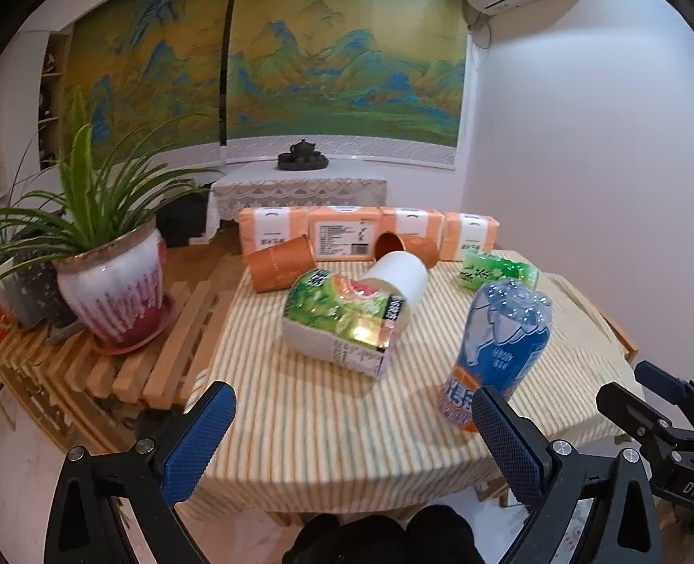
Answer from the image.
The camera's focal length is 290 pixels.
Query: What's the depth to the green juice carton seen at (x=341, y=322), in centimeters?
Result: 23.7
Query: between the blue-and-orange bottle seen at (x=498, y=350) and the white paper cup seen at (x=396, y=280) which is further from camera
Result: white paper cup
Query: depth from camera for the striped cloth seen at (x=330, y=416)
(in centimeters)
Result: 23.0
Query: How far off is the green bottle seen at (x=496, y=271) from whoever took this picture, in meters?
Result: 0.384
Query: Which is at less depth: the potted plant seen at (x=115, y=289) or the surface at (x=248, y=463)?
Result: surface at (x=248, y=463)
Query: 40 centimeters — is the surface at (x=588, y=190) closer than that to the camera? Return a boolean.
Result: false
